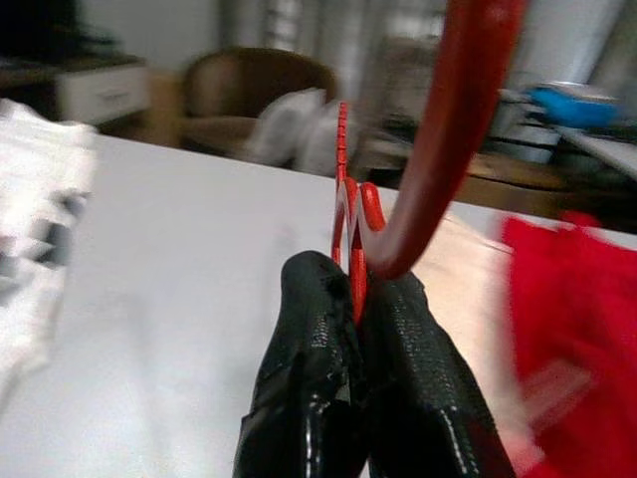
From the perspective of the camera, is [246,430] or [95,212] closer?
[246,430]

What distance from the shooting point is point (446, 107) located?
0.063m

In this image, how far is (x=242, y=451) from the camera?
0.202 feet

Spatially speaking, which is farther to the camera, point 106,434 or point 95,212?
point 95,212

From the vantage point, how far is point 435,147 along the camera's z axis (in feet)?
0.208

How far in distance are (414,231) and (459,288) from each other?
0.862 ft

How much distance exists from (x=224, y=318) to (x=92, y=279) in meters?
0.109

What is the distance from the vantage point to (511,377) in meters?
0.242

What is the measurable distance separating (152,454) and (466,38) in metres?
0.220

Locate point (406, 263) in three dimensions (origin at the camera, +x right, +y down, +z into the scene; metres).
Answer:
(0.014, 0.005, 0.064)

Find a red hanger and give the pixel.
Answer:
[439, 139]

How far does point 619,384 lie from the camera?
0.166 metres

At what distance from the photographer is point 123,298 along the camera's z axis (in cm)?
29.1

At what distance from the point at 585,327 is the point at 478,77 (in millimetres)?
228

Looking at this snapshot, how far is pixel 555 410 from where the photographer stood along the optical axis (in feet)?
0.601

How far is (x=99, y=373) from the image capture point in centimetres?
23.3

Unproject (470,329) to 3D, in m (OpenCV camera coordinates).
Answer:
(0.105, 0.066, 0.276)

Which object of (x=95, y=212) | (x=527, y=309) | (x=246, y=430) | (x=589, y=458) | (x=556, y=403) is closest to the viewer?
(x=246, y=430)
